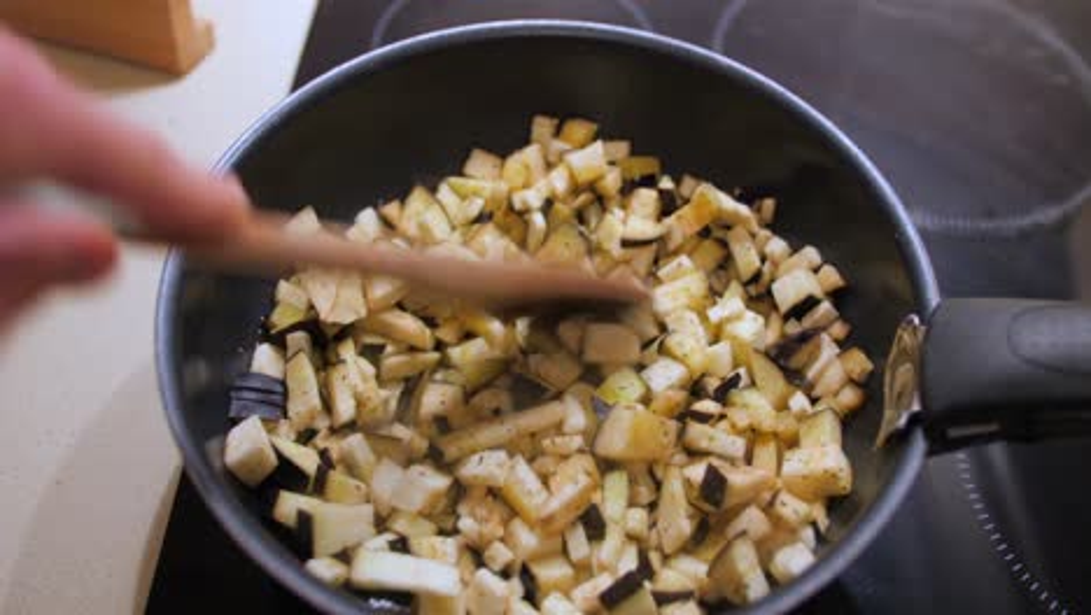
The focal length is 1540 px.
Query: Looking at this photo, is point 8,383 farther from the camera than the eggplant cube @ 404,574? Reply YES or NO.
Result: YES
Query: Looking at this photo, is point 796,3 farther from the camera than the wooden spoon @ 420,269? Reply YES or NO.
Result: YES
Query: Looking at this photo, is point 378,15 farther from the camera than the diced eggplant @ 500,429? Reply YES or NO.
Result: YES
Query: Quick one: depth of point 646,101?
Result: 0.647 m
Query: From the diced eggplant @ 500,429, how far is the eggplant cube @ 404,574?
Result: 0.073 m
